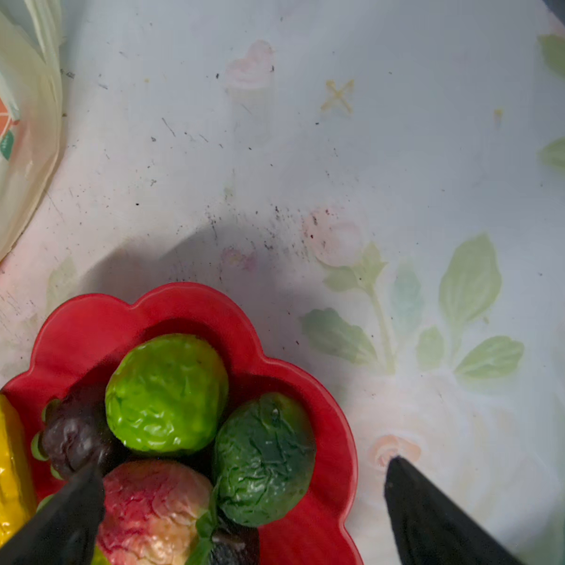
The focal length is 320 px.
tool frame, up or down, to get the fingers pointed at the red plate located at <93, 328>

Shift down.

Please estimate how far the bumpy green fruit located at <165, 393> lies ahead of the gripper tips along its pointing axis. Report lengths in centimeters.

Approximately 6.5cm.

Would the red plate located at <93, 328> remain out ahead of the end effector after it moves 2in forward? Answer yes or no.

yes

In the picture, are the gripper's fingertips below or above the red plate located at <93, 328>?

The gripper's fingertips appear below the red plate located at <93, 328> in the picture.

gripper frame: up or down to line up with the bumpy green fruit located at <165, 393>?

Move down.

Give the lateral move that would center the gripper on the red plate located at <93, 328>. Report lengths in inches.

4.0in left, roughly.

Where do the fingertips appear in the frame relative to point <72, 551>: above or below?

In the frame, the fingertips are above point <72, 551>.

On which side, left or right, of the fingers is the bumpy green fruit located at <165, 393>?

That's left.

